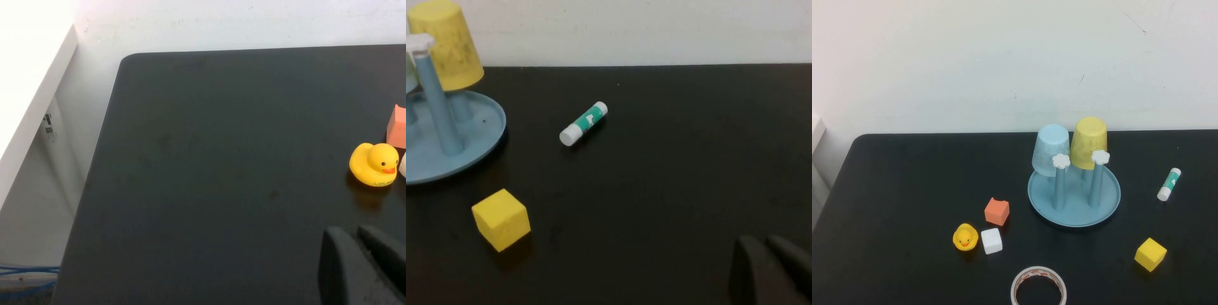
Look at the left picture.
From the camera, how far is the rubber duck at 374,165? 421 mm, roughly.
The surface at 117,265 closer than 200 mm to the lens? no
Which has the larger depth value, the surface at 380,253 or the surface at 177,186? That would be the surface at 177,186.
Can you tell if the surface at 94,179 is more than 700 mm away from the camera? no
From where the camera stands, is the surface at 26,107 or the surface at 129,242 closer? The surface at 129,242 is in front.
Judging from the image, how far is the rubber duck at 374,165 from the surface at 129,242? Approximately 272 mm.
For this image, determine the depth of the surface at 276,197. It's roughly 422 mm from the lens.
